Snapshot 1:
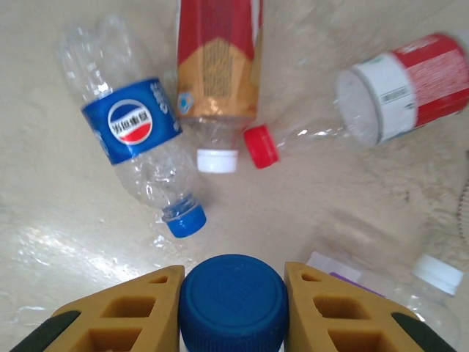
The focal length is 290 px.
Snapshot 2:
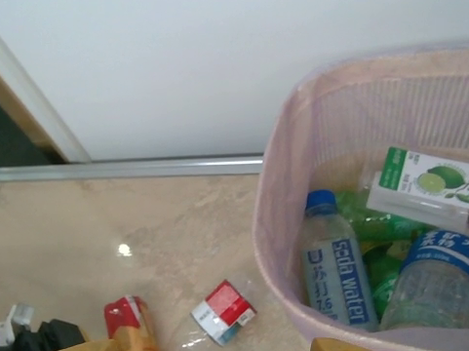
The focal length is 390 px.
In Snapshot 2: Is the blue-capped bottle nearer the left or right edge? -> right
